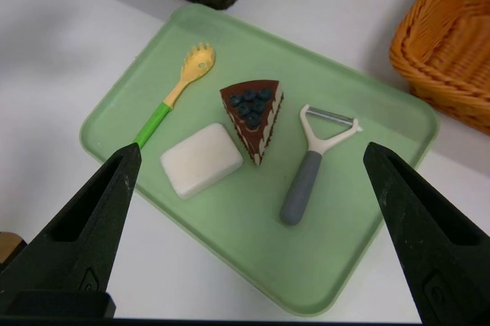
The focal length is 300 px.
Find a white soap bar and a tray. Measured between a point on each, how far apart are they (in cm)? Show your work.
White soap bar: pixel (204, 157), depth ~ 33.4 cm
Tray: pixel (297, 261), depth ~ 30.7 cm
Difference across the image ~ 14.7 cm
Depth difference = 33.4 - 30.7 = 2.7 cm
Distance = sqrt(difference across the image**2 + depth difference**2) = sqrt(14.7**2 + 2.7**2) = 14.9 cm
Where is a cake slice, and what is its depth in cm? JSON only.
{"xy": [252, 98], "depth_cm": 32.0}
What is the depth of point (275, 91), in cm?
32.3
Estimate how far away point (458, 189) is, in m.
0.296
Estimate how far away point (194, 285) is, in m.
0.322
